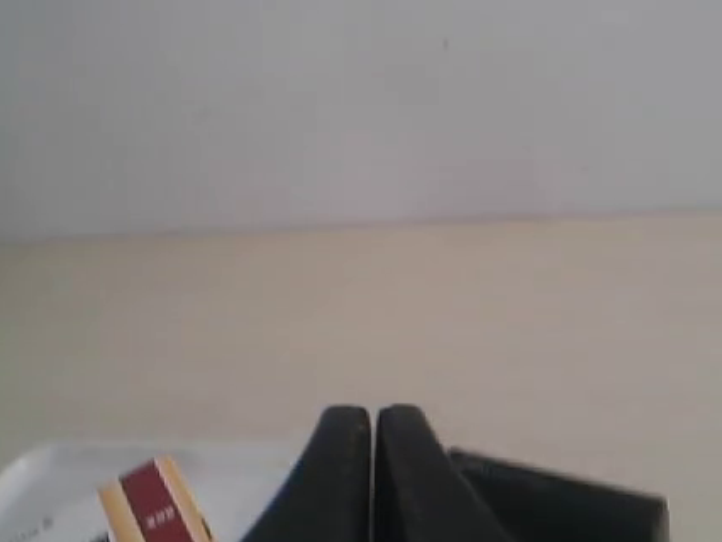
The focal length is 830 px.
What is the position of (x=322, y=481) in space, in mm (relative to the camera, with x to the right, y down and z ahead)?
(-4, 23, 94)

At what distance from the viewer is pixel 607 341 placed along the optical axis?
54.5cm

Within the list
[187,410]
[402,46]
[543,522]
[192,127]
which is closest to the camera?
[543,522]

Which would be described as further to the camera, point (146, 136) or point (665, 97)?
point (146, 136)

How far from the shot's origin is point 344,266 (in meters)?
0.705

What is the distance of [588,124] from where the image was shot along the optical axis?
643 millimetres

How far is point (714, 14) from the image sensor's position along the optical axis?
576mm

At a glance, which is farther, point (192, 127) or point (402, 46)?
point (192, 127)

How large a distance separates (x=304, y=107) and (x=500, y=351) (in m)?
0.278

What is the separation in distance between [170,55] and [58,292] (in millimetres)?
240

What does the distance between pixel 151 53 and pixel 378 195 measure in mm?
230

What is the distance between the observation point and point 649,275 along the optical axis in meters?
0.601

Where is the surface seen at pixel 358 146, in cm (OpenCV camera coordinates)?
(-0.2, -10.7, 71.0)

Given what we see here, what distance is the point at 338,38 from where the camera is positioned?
0.659 metres

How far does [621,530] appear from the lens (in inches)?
13.15

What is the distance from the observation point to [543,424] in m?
0.487

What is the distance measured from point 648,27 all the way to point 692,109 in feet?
0.234

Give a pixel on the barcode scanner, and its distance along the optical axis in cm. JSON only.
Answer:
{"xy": [577, 532], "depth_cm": 34.4}
